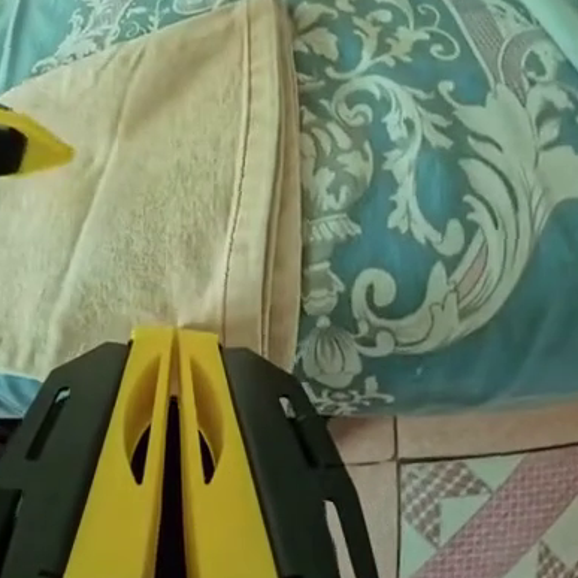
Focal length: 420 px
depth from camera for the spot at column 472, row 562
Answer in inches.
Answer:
25.3 inches or so.
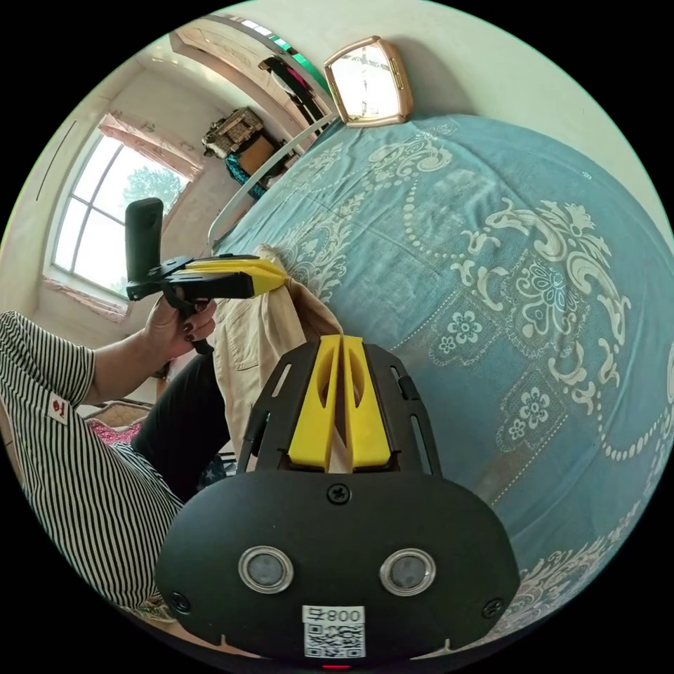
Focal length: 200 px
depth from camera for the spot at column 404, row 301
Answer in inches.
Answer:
9.9 inches or so.
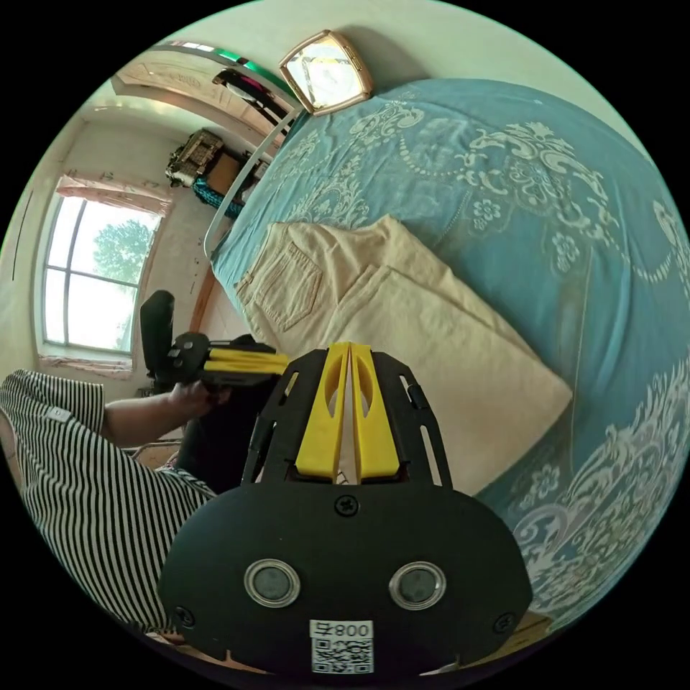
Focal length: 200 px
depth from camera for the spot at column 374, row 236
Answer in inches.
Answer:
11.2 inches or so.
